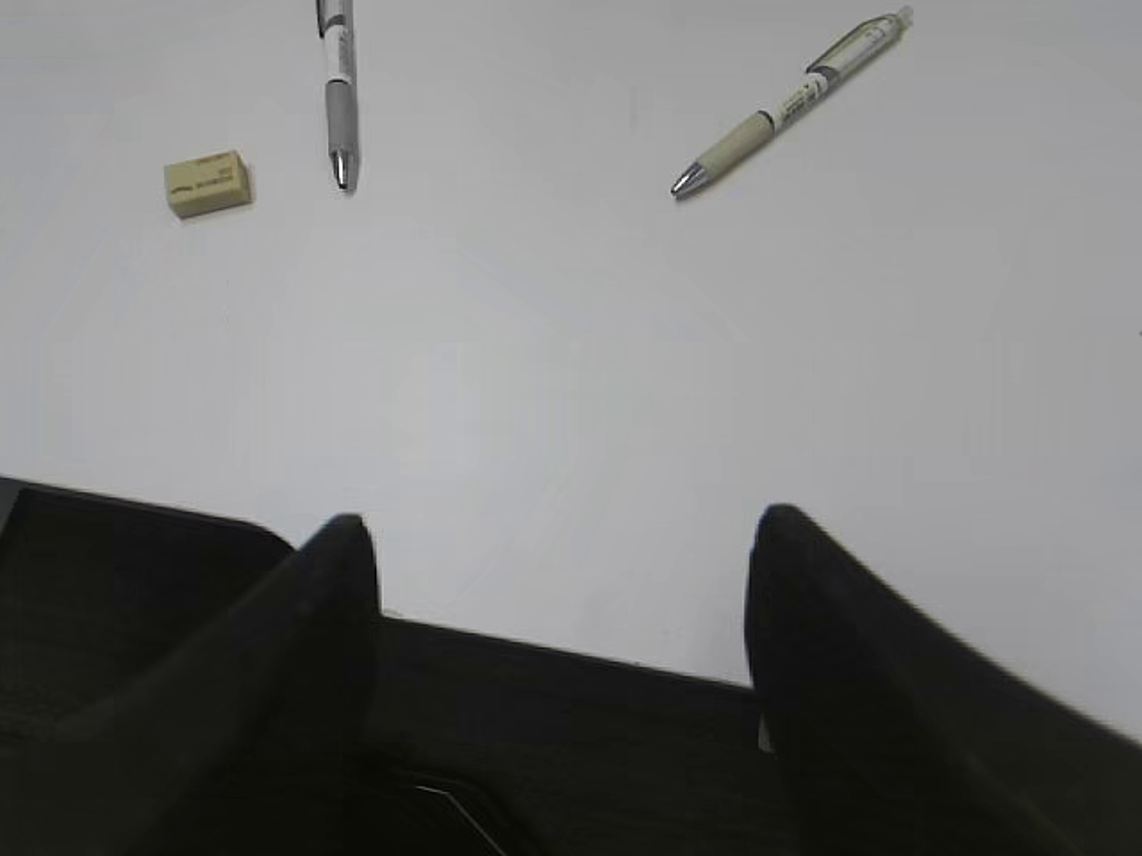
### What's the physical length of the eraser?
3.5 centimeters.

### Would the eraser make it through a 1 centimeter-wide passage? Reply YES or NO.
NO

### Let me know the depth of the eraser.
37.8 centimeters from the camera.

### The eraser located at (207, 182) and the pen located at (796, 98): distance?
My estimate is 25.7 centimeters.

